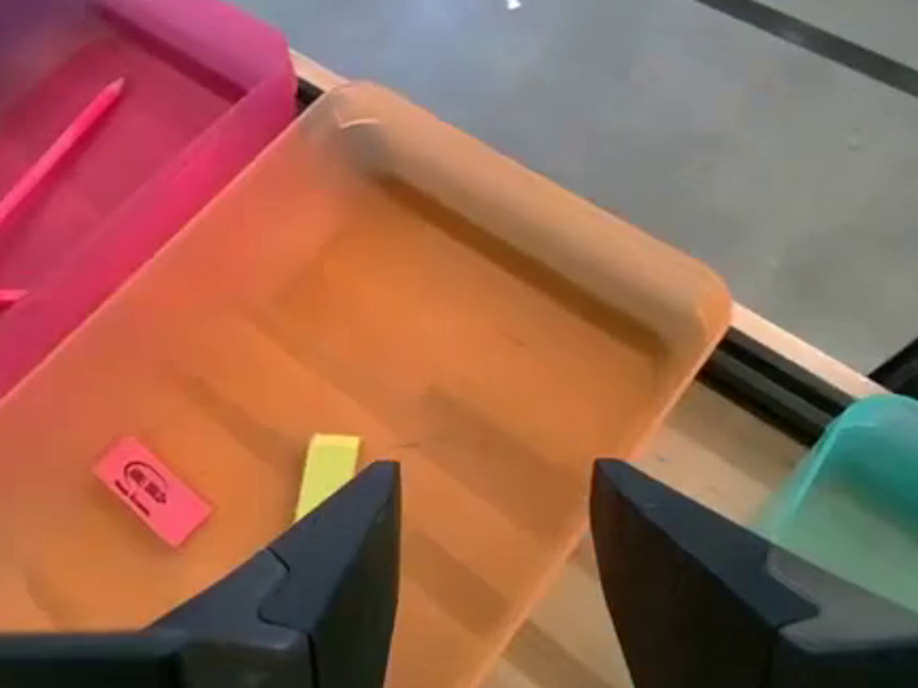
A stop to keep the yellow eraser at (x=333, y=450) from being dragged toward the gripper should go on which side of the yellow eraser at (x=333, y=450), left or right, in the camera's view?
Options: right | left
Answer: right
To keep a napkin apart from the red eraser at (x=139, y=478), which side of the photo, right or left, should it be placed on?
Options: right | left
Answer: right
